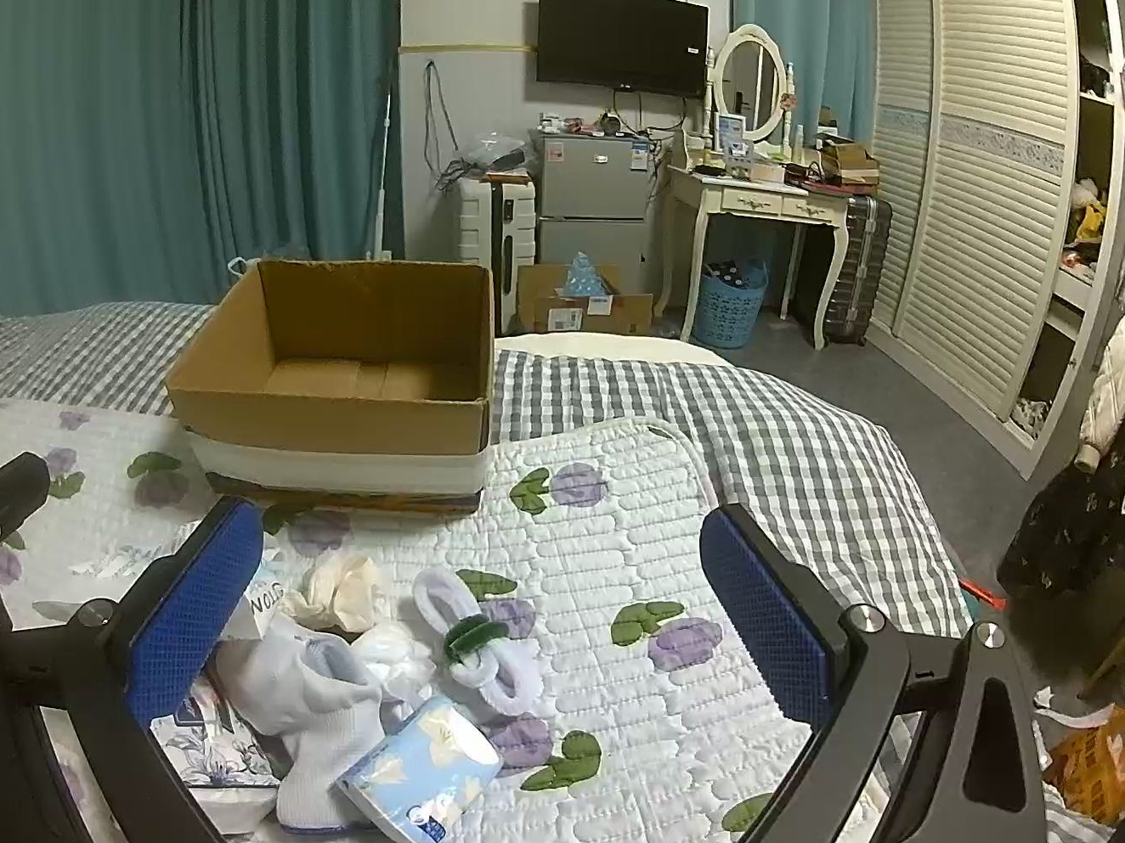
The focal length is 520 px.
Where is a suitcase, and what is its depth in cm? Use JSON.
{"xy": [869, 216], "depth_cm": 174.7}
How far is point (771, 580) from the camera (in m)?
0.07
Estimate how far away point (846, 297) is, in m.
1.95
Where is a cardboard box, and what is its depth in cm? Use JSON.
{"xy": [544, 311], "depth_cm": 161.2}
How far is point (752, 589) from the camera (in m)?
0.08
